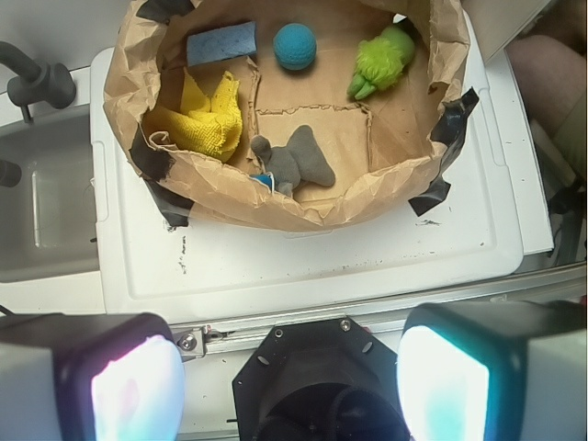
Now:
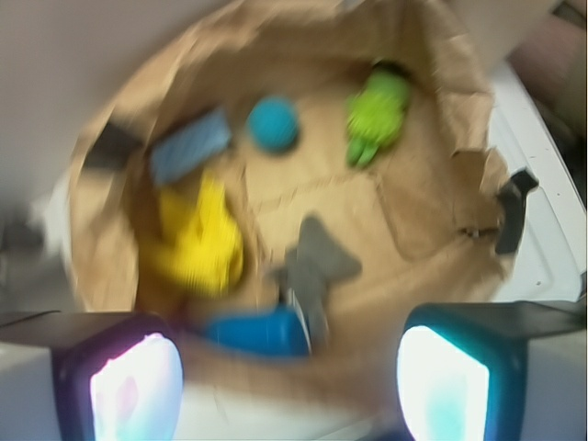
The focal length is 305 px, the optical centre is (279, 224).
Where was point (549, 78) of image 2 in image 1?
[555, 105]
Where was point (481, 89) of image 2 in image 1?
[461, 40]
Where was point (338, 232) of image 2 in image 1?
[323, 150]
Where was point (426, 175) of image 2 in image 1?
[410, 126]
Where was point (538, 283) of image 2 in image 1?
[482, 244]
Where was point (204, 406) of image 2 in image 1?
[169, 262]
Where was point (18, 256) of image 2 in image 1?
[49, 103]
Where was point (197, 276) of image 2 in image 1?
[198, 136]
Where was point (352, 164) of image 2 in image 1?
[351, 99]
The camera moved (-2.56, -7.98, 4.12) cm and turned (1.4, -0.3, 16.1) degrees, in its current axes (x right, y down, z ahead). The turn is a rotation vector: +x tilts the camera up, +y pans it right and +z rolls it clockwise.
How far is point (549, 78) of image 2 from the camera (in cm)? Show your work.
Match in image 1: (555, 105)
Lens distortion: too large to triangulate
Depth by eye ≈ 40.8 cm
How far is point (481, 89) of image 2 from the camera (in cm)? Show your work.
Match in image 1: (461, 40)
Lens distortion: too large to triangulate
Depth by eye ≈ 16.0 cm
